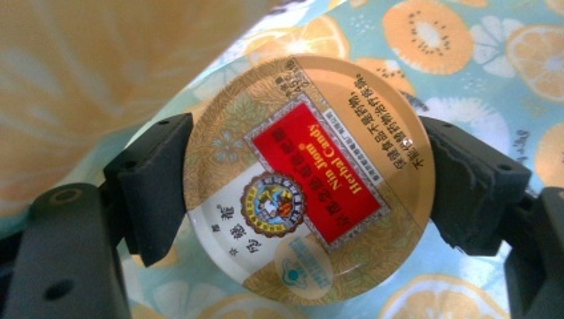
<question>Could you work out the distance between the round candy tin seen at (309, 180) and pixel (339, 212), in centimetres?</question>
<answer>1.1</answer>
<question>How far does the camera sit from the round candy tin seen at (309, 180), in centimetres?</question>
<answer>7.3</answer>
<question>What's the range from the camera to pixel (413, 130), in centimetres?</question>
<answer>7.3</answer>
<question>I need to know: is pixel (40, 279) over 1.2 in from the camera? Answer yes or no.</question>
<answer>Yes.</answer>
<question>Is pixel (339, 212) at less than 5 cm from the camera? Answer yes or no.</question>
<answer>No.</answer>
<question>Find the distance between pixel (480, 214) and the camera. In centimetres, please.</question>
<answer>6.5</answer>
